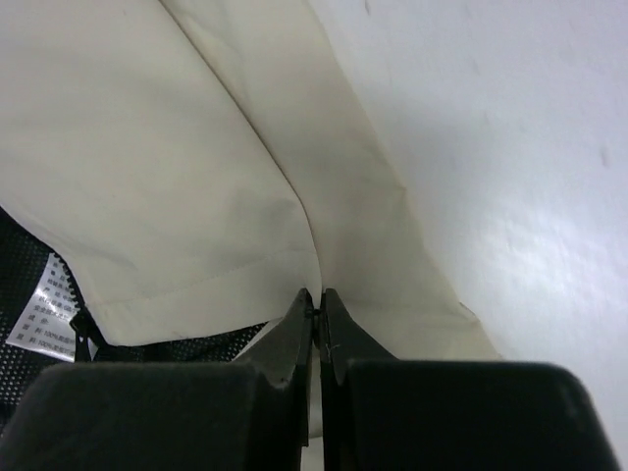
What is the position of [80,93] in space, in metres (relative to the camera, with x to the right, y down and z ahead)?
(-0.101, -0.061, 0.162)

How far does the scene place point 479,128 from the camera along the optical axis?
0.474 feet

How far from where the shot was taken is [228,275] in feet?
0.54

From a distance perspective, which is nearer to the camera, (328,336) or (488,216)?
(328,336)

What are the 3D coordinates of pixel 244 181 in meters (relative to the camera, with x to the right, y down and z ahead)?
(-0.030, -0.023, 0.156)

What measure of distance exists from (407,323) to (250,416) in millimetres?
125

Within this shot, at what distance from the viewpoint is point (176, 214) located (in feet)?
0.53

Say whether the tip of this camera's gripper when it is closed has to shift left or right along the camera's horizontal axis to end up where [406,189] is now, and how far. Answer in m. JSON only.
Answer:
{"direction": "right", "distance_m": 0.037}

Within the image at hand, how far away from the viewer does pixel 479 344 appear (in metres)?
0.15

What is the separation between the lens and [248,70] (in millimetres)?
151

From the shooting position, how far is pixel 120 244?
168 mm

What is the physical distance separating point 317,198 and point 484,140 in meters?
0.07

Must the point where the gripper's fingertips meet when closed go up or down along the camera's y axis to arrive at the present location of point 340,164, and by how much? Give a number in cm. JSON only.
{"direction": "up", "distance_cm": 5.2}

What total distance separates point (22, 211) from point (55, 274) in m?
0.04

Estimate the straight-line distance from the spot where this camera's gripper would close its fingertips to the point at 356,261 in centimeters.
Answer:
2.3

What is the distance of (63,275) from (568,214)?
22.6 centimetres

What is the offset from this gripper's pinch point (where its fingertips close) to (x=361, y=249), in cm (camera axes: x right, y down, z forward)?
(1.9, -1.9, 0.5)

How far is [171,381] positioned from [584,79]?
16.2 cm

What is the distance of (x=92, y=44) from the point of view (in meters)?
0.16

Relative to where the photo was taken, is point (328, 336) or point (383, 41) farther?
point (383, 41)

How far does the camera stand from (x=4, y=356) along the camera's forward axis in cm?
18.6

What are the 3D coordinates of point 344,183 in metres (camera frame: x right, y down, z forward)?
(0.010, -0.021, 0.154)

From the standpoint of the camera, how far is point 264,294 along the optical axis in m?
0.16

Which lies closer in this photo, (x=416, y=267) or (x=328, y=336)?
(x=328, y=336)

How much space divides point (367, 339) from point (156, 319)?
11.6 centimetres
